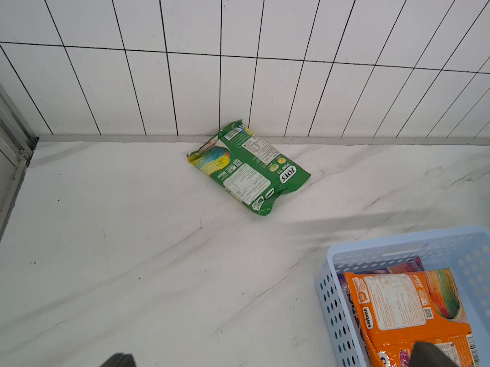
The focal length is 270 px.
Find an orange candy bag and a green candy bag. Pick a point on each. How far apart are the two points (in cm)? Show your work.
Orange candy bag: pixel (407, 306), depth ≈ 32.2 cm
Green candy bag: pixel (236, 158), depth ≈ 46.8 cm
Gap in the image plane ≈ 28.3 cm
Depth gap = 46.8 - 32.2 = 14.6 cm
Total distance = sqrt(gap in the image plane^2 + depth gap^2) = sqrt(28.3^2 + 14.6^2) = 31.8 cm
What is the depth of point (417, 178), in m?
0.54
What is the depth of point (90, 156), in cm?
45.3
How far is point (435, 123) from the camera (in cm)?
59.2
